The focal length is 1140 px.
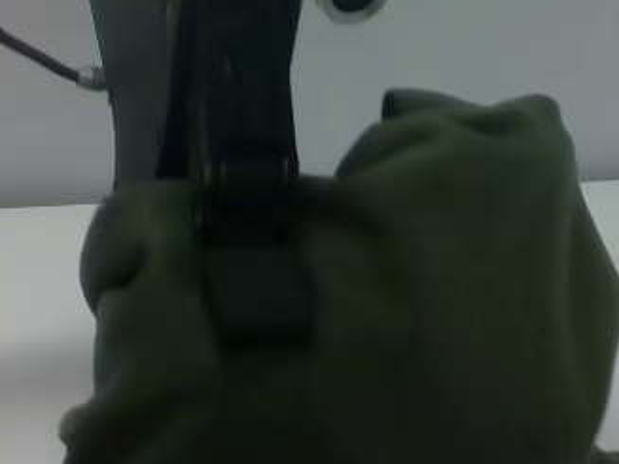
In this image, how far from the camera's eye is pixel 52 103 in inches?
30.26

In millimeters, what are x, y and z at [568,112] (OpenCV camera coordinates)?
(205, -94, 901)

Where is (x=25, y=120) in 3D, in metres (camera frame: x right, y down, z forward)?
(-0.189, -0.075, 0.767)

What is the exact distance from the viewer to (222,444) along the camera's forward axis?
0.252m

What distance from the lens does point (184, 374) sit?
0.252 meters

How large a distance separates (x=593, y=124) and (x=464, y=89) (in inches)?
4.77

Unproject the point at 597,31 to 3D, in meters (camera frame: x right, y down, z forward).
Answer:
(0.224, -0.156, 0.884)

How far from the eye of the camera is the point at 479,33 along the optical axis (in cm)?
85.2

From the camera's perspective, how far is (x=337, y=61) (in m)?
0.824

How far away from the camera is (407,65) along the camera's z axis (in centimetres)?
84.3

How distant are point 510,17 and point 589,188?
14.7cm

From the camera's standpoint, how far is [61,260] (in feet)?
2.196

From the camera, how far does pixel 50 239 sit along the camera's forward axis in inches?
27.71

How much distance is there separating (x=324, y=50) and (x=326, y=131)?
0.201 ft

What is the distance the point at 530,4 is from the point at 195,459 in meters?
0.674

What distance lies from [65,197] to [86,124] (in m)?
0.053

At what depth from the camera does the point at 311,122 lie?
83.3 cm
